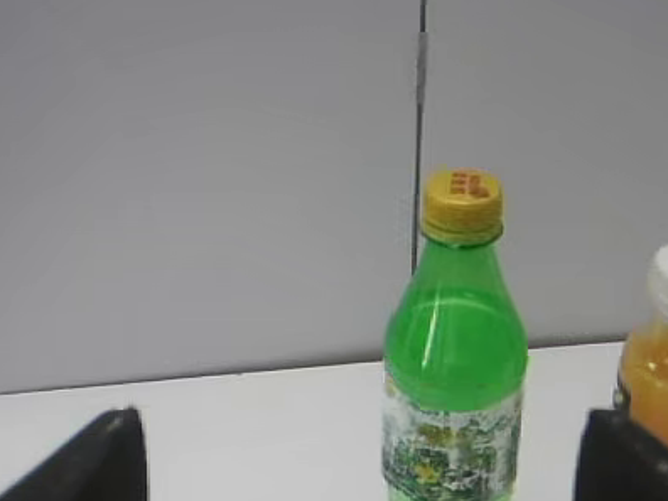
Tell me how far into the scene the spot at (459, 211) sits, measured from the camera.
About 316 millimetres.

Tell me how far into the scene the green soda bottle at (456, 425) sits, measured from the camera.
About 344 millimetres.

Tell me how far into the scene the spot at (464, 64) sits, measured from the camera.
About 510 millimetres.

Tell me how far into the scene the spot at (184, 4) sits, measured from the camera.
About 474 millimetres.

